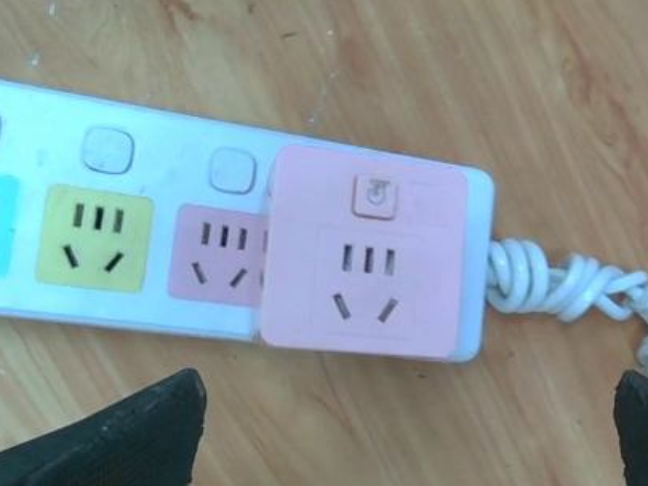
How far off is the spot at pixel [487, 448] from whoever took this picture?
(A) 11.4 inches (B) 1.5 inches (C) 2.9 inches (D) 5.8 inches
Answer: A
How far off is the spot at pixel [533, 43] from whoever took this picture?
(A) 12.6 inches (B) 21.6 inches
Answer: A
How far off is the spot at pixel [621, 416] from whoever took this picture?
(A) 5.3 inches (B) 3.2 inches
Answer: A
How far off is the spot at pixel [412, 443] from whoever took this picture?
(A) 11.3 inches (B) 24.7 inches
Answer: A
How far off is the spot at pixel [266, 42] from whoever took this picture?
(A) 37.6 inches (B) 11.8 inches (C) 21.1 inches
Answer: B
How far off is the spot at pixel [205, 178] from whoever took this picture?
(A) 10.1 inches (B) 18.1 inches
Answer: A
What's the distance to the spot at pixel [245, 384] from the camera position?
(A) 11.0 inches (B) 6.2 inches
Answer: A
